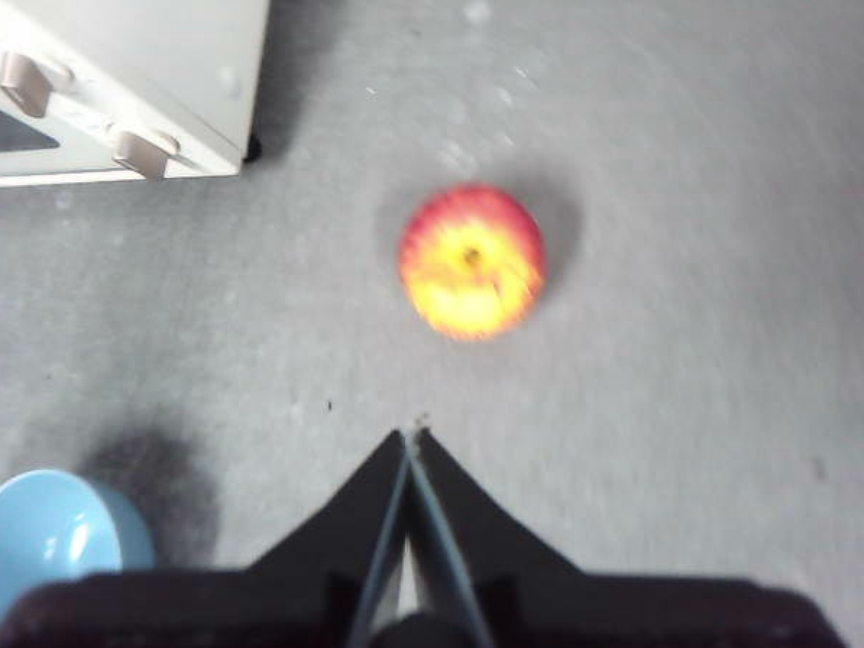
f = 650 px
### The gripper should steer clear of the bowl seen at column 51, row 527. Does that mean moving down or up in the image?
Up

### To get to the apple seen at column 473, row 249 in this view, which way must the bowl seen at column 51, row 527 slide, left or right?
Right

